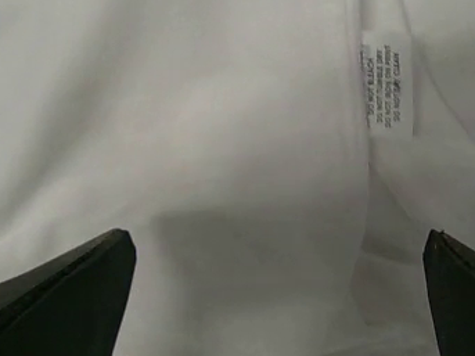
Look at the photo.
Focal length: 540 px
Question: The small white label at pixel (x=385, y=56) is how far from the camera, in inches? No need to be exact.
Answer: 6 in

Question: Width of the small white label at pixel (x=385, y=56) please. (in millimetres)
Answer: 14 mm

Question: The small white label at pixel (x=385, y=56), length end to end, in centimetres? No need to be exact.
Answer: 3 cm

